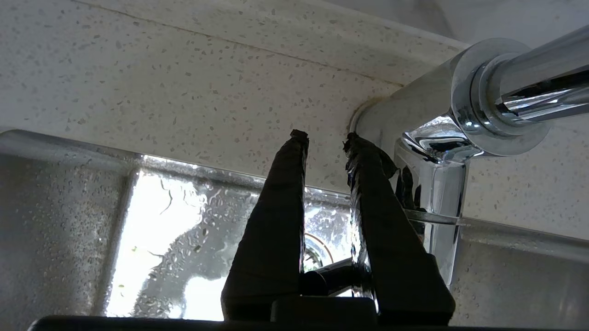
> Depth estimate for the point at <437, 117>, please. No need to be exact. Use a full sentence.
The point at <437, 117> appears at a camera distance of 13 centimetres.
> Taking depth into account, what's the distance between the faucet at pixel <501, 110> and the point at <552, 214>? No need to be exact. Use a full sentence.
The straight-line distance between the faucet at pixel <501, 110> and the point at <552, 214> is 21 centimetres.
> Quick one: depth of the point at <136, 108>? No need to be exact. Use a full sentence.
The camera is separated from the point at <136, 108> by 21 centimetres.
